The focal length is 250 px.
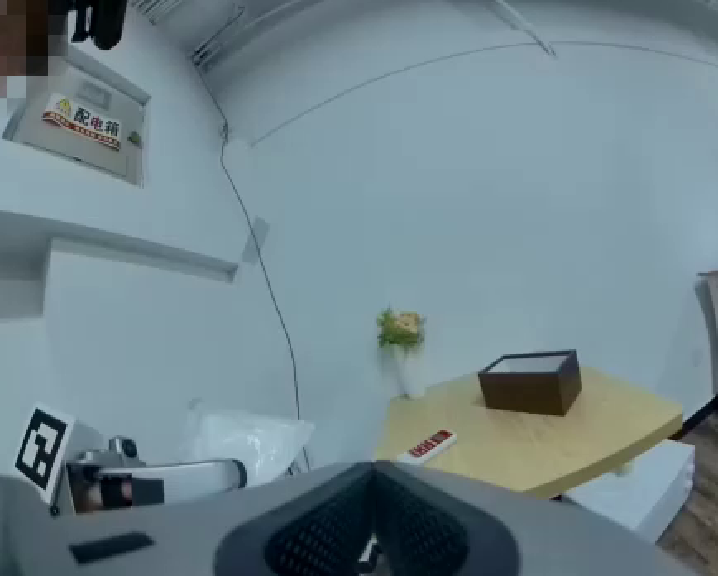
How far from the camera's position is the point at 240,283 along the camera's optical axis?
1.001 m

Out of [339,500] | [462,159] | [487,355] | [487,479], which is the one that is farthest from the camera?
[462,159]

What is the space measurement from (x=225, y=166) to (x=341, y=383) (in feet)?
3.593

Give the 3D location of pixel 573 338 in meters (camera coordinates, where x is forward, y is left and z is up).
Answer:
(0.721, -0.776, -0.150)

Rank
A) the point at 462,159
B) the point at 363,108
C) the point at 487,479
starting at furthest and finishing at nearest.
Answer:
the point at 363,108, the point at 462,159, the point at 487,479

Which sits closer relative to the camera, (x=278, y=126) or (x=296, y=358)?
(x=296, y=358)

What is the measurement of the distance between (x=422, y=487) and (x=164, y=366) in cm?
74.9

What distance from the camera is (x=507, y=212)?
84.7 centimetres

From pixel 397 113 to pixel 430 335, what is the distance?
37.36 inches

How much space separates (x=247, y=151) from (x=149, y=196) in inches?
24.57

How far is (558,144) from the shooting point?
829 millimetres

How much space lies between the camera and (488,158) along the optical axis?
0.893 m

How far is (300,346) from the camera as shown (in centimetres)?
96.3

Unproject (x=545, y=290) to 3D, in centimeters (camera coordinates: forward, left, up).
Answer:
(77.4, -66.2, 1.5)

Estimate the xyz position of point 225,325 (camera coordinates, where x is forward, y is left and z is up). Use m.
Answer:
(0.842, 0.484, -0.121)

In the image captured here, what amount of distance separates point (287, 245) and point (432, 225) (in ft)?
1.914

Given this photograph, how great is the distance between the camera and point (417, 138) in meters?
0.973

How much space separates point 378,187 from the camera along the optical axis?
978mm

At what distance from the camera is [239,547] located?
3.4cm

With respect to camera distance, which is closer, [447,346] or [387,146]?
[447,346]

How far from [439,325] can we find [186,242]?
901mm

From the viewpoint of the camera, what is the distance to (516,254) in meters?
0.818
